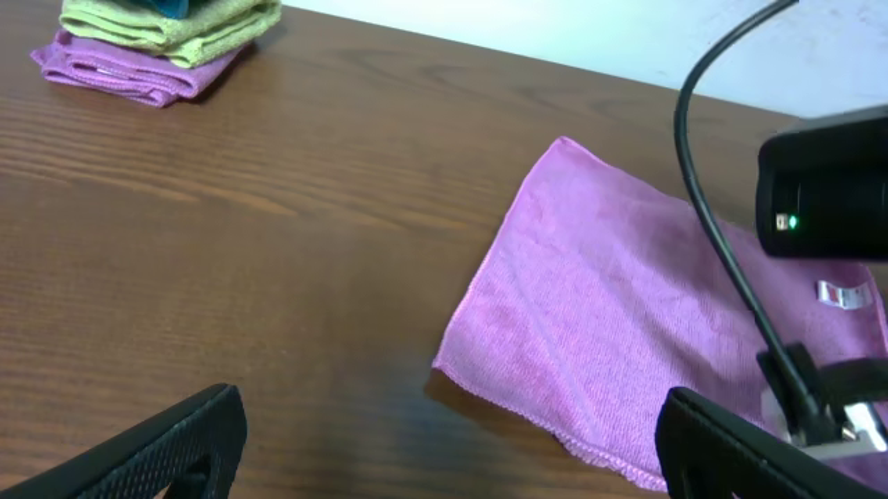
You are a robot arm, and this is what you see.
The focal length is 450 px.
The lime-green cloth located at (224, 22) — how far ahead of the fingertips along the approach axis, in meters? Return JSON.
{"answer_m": 0.36}

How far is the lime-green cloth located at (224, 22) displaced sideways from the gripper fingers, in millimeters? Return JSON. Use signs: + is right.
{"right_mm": -194}

